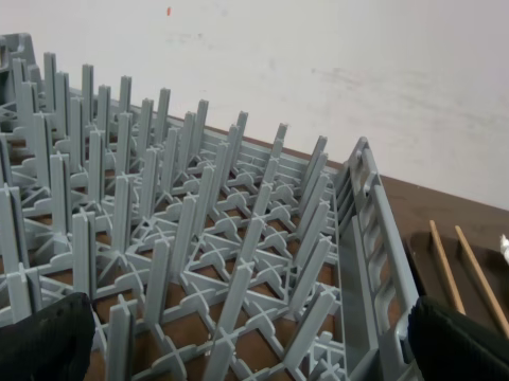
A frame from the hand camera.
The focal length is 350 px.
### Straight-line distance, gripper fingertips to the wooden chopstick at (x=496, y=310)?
roughly 38.9 cm

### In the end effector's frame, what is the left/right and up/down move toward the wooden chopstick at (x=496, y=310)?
26.2 cm to the right; 20.4 cm down

